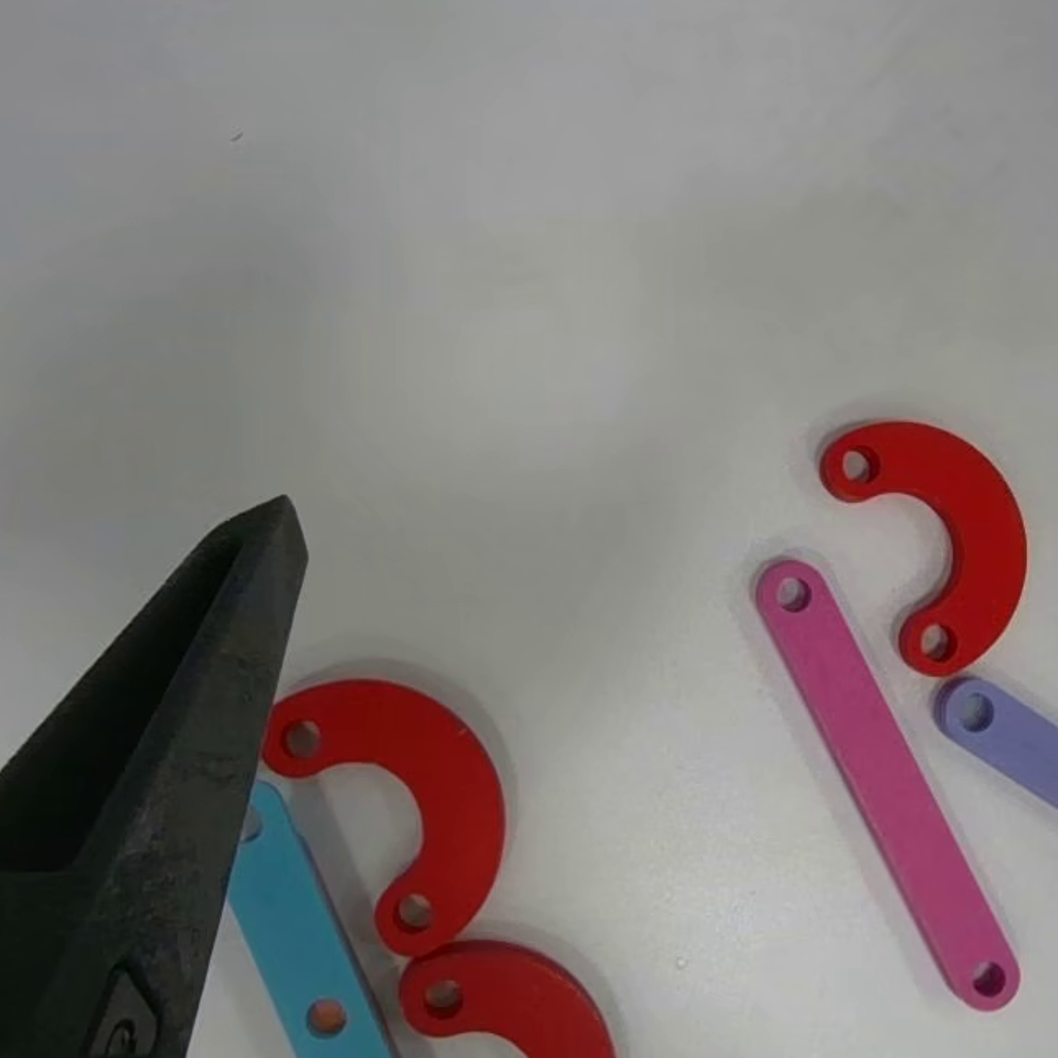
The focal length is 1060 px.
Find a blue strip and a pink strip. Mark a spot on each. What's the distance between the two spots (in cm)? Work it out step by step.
Blue strip: pixel (275, 887), depth ≈ 25.1 cm
Pink strip: pixel (807, 625), depth ≈ 27.4 cm
Difference across the image ≈ 14.4 cm
Depth difference = 27.4 - 25.1 = 2.3 cm
Straight-line distance = sqrt(difference across the image^2 + depth difference^2) = sqrt(14.4^2 + 2.3^2) = 14.6 cm
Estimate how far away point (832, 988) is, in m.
0.28
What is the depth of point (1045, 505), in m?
0.29
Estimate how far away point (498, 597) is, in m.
0.27
